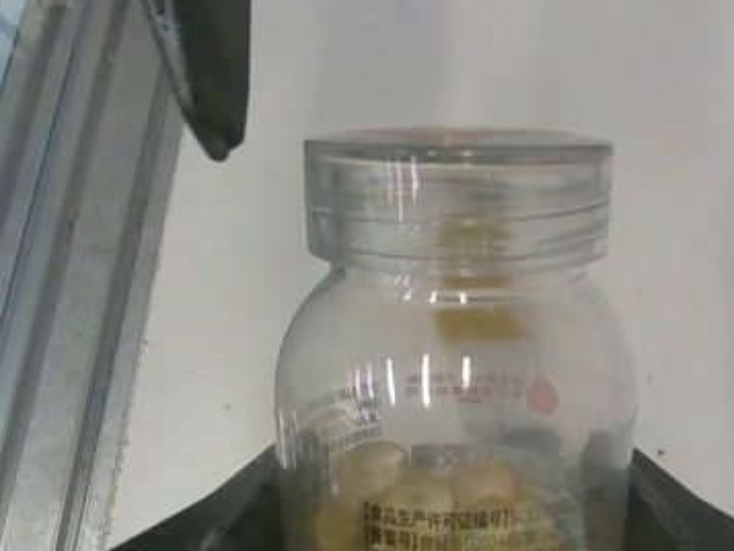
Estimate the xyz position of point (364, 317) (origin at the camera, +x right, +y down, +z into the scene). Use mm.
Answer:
(0, 5, 93)

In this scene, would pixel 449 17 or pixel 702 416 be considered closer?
pixel 702 416

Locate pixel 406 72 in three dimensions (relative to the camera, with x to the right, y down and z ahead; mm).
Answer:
(22, -104, 427)

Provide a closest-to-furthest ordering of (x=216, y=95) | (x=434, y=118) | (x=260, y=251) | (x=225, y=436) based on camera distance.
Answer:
1. (x=216, y=95)
2. (x=225, y=436)
3. (x=260, y=251)
4. (x=434, y=118)

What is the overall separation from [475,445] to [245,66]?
0.082 m

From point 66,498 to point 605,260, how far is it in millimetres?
261

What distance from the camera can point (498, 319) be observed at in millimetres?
89

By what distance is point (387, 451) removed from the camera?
9.1 cm

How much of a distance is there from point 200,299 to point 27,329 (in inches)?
2.94

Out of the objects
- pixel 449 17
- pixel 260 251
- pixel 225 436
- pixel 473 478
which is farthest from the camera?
pixel 449 17

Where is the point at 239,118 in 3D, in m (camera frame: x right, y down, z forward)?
(-0.020, -0.025, 0.135)

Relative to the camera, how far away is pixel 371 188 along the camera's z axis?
3.51 inches

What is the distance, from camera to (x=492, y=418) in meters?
0.089

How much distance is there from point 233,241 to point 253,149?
0.168 feet

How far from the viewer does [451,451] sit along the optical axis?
89 millimetres

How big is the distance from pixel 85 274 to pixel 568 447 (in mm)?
325

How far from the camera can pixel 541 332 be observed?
0.298 ft

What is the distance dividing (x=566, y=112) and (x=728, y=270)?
117mm

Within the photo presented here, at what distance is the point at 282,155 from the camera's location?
0.404m

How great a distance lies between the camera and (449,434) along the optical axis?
8.9 cm

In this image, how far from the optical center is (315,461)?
0.097m

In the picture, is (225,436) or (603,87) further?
(603,87)

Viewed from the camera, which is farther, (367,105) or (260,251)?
(367,105)
